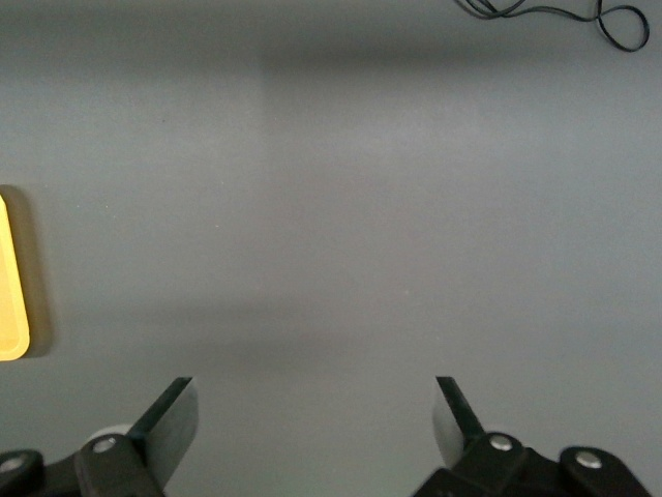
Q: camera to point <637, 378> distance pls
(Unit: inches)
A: 24.0 inches
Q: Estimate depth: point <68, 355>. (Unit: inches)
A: 24.4 inches
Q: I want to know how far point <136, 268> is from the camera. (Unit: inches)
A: 23.5 inches
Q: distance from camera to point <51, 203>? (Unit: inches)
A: 22.9 inches
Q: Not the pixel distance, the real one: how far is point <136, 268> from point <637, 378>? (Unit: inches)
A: 30.8 inches
